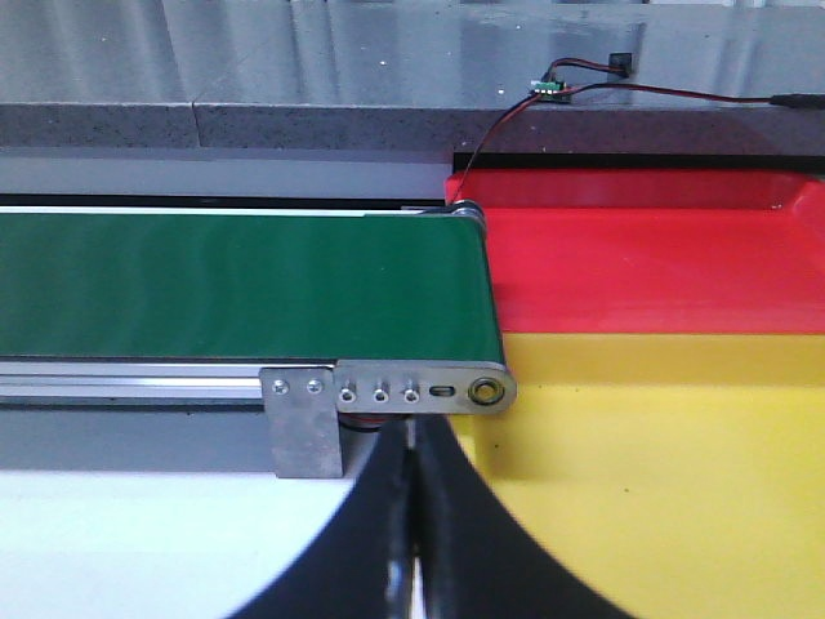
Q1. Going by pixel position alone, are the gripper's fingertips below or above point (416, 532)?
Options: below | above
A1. above

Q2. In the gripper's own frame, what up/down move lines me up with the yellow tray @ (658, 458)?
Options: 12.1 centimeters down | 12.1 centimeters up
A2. 12.1 centimeters down

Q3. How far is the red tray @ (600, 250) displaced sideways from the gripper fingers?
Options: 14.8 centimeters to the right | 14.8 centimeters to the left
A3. 14.8 centimeters to the right

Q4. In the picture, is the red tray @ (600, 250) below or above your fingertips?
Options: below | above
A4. above

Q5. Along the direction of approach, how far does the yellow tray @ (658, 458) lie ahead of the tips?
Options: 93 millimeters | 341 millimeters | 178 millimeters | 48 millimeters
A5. 178 millimeters

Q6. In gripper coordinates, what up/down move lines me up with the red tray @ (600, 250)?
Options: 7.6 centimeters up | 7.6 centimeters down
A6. 7.6 centimeters down

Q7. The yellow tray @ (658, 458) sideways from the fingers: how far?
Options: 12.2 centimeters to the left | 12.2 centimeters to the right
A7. 12.2 centimeters to the right

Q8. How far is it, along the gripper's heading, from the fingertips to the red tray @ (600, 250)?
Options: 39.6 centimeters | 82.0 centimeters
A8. 39.6 centimeters

